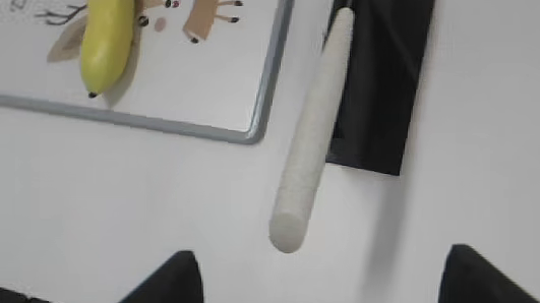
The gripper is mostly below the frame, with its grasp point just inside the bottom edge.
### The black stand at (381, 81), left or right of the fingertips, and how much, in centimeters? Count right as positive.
5.1

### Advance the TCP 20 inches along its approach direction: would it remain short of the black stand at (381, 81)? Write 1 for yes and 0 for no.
0

